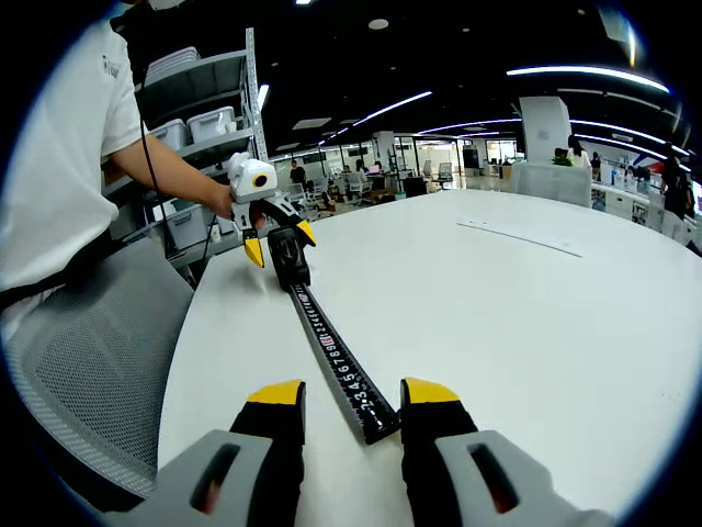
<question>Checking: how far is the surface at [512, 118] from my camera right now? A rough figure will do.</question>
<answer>144 inches</answer>
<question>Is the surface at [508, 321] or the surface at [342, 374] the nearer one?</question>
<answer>the surface at [342, 374]</answer>
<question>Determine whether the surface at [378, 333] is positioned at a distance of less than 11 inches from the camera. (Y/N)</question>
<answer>Y</answer>
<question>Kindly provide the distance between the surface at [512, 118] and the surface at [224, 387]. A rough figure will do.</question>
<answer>254 inches</answer>
